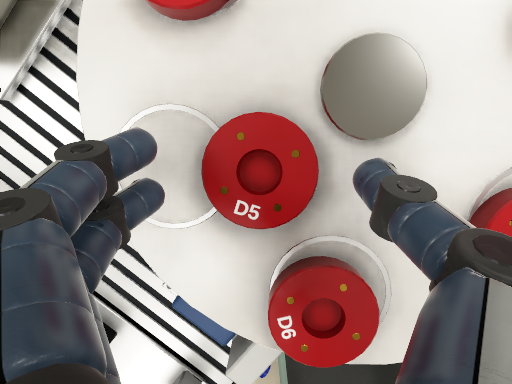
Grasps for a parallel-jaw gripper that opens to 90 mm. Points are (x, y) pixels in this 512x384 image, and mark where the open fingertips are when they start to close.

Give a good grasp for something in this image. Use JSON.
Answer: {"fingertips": [[192, 132], [327, 207]]}

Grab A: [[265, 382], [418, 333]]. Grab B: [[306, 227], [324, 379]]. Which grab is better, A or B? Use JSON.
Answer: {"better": "B", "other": "slips"}

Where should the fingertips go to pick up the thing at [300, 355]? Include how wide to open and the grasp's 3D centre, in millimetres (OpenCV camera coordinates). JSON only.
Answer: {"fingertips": [[250, 324], [392, 287]], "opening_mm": 78, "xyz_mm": [34, 61, 160]}

